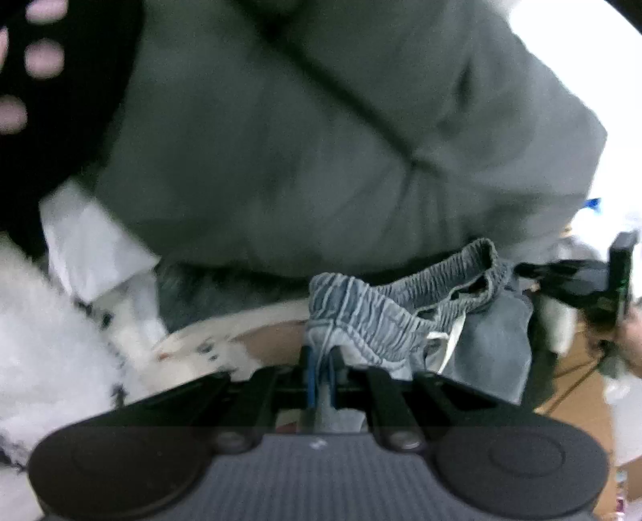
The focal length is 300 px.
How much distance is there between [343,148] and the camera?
0.749ft

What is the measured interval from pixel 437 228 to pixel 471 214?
5.0 cm

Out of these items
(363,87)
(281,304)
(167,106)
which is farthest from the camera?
(281,304)

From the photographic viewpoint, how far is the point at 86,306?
0.146 meters

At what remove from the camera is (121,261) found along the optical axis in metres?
0.185

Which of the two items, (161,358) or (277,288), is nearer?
(161,358)

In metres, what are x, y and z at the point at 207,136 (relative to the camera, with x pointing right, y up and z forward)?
(-0.083, 0.103, 0.189)

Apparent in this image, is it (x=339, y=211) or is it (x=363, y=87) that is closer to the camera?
(x=363, y=87)

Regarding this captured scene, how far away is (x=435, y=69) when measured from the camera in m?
0.189

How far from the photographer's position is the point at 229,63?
0.534 ft

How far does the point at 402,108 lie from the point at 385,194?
0.085m

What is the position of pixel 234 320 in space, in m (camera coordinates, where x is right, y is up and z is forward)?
(-0.081, -0.042, 0.275)

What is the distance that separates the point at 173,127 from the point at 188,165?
33 mm

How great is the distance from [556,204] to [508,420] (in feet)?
1.455

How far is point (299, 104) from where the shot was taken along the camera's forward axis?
7.85 inches

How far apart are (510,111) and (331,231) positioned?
0.227 metres

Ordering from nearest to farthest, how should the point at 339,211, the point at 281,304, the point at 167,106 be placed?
the point at 167,106
the point at 339,211
the point at 281,304

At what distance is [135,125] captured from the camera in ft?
0.519

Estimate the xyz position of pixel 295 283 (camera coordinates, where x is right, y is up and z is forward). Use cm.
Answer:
(-2.8, -0.8, 33.2)

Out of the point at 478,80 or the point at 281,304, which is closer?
the point at 478,80

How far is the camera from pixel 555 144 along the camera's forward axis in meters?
0.265

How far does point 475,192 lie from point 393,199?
0.110 meters

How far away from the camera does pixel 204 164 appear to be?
20.0 cm
